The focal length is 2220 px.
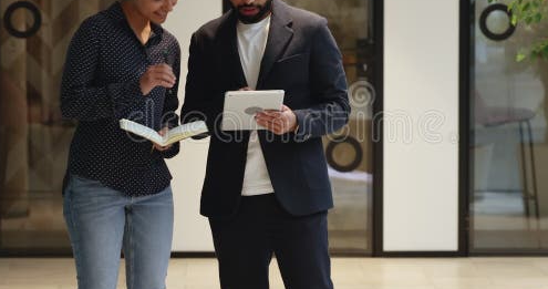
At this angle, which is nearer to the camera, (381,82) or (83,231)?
(83,231)

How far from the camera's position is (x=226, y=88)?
20.2ft

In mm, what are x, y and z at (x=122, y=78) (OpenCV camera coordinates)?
(-435, -191, 6361)

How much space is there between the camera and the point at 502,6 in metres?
14.3

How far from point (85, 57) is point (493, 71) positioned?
8300mm

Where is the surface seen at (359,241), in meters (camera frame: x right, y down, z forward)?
(0.55, 0.63, 14.33)

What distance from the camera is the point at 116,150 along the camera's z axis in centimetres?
628

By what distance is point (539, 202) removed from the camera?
569 inches

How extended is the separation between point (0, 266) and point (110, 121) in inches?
286

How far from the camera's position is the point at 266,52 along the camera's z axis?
605 cm

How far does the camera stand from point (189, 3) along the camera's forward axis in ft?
45.9

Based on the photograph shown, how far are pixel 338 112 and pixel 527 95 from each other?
27.4 feet

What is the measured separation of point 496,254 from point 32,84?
318cm

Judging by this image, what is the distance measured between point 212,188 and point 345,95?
18.5 inches

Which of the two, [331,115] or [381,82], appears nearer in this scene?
[331,115]

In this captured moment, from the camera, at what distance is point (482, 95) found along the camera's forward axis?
14330mm

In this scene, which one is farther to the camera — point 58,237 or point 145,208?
point 58,237

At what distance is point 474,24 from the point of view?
46.9 ft

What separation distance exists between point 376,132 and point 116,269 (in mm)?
7962

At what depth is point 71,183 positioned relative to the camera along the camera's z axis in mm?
6324

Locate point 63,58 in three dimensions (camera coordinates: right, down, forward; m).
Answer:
(-1.32, -0.54, 13.95)
